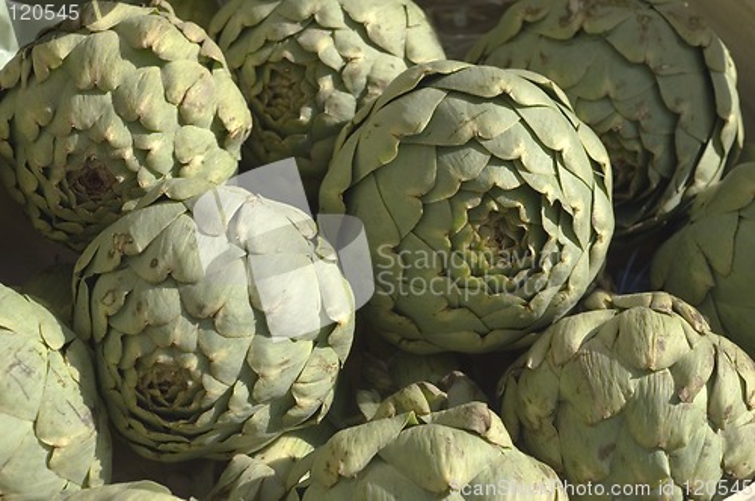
For the large round artichoke at (471,204), is its width over 200 mm?
No.
the depth at the large round artichoke at (471,204)? A rough figure will do. Reply in plain English.
The distance from the camera to the large round artichoke at (471,204) is 635 mm.
